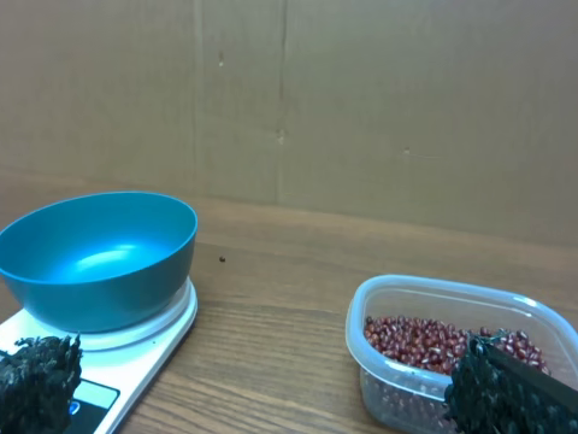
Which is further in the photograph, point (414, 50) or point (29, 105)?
point (29, 105)

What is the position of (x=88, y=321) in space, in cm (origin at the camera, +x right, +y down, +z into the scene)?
(-15.0, 7.8, 28.4)

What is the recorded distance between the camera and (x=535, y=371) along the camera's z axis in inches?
3.01

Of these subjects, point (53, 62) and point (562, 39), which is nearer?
point (562, 39)

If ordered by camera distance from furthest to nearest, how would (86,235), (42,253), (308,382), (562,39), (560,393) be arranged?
(562,39) > (86,235) > (42,253) > (308,382) > (560,393)

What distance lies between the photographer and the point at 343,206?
2.057ft

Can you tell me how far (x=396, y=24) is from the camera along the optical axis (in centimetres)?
51.6

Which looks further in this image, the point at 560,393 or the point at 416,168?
the point at 416,168

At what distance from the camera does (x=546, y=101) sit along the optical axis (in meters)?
0.509

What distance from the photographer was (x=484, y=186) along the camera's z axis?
56.5 centimetres

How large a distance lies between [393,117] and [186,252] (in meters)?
0.378

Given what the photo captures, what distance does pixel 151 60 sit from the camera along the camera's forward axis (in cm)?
61.2

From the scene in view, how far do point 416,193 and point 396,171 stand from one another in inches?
1.73

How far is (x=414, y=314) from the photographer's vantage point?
340 mm

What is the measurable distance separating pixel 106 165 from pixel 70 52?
0.198 meters

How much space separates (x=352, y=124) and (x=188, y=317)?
1.208 ft

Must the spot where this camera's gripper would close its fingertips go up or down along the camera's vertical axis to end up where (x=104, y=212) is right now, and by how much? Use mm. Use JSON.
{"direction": "up", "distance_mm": 39}

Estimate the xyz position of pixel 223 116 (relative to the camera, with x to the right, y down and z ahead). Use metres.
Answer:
(-0.105, -0.160, 0.618)

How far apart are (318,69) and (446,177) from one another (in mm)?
241

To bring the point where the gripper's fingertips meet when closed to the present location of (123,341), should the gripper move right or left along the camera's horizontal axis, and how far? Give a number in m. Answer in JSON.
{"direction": "left", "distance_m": 0.127}

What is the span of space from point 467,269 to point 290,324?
24.9 cm

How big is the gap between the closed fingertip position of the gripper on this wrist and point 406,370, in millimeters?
179

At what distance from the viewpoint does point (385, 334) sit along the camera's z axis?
0.315 metres

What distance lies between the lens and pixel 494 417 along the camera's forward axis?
0.278ft

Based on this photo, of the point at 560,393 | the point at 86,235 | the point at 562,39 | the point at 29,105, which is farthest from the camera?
the point at 29,105

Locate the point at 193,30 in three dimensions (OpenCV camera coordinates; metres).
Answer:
(-0.145, -0.281, 0.580)

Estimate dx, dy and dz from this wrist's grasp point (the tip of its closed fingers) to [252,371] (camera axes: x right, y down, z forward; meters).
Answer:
(-0.027, 0.096, 0.233)
